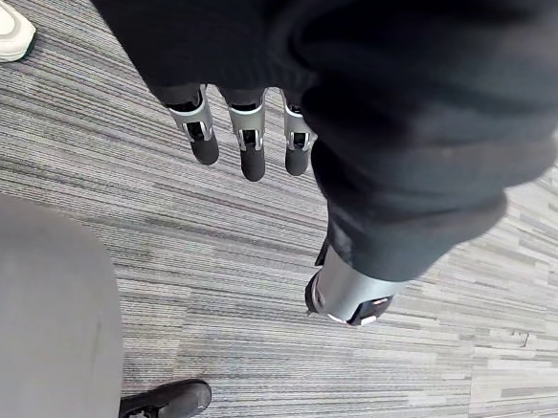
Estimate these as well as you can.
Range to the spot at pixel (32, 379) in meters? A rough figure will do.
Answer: 0.12m
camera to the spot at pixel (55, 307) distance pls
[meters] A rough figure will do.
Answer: 0.16m
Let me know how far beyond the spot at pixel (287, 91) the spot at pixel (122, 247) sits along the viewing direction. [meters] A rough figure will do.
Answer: 0.46m
